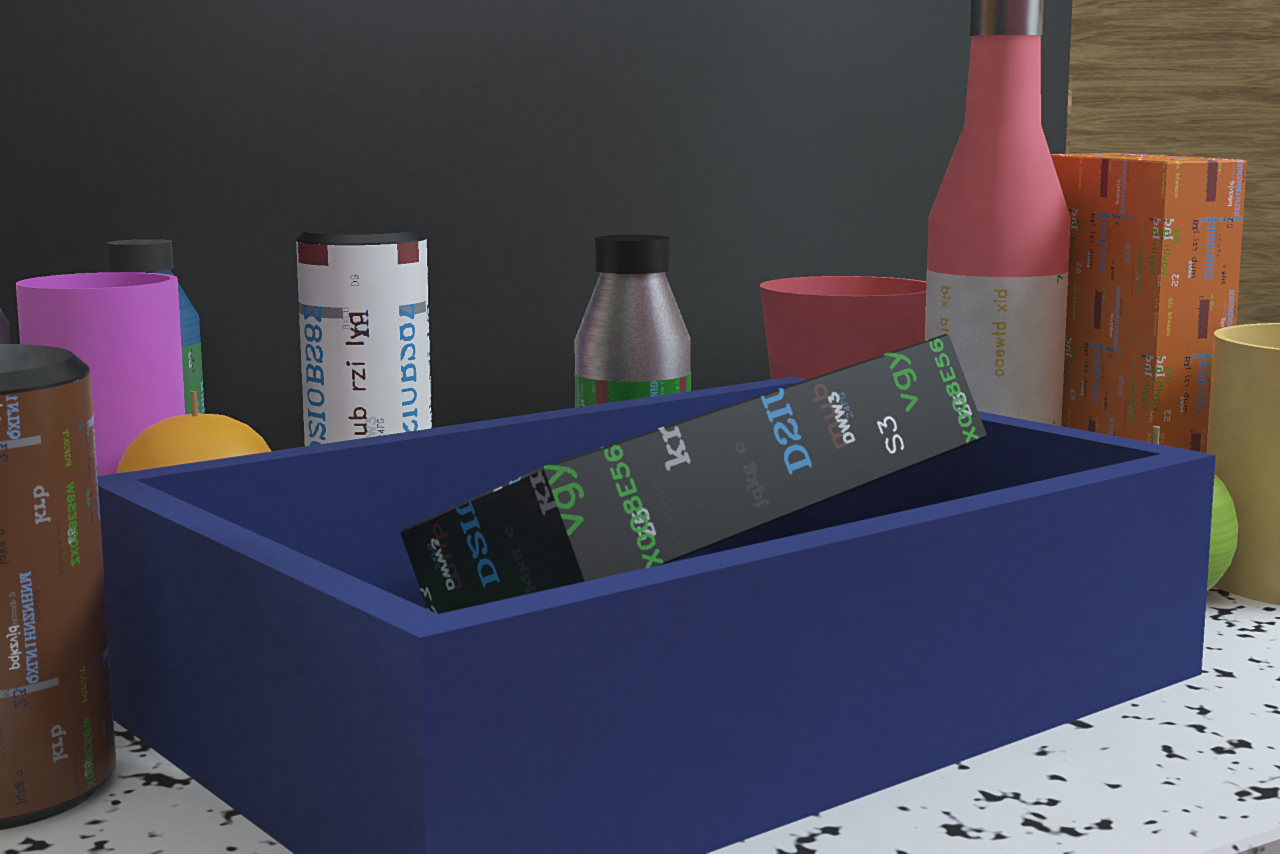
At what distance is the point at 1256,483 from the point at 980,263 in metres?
0.144

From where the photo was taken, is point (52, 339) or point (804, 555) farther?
point (52, 339)

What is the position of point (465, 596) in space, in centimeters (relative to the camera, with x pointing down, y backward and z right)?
(5.2, -51.8, -5.3)

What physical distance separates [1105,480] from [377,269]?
437 millimetres

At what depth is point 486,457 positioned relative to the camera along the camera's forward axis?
60.3 cm

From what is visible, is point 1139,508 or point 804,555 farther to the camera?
point 1139,508

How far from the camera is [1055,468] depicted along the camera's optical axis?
1.936 ft

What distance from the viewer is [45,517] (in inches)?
17.39

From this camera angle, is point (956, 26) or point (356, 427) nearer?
point (356, 427)

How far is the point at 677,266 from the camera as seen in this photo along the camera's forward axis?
1.109 m

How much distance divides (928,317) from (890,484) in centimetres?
11.4

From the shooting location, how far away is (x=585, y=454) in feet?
1.566

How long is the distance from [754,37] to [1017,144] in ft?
1.414

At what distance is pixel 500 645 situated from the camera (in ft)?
1.262

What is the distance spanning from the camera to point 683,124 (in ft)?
3.587

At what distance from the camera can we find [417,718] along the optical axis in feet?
1.234

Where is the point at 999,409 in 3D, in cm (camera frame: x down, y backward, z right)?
(-0.7, -72.0, 15.2)
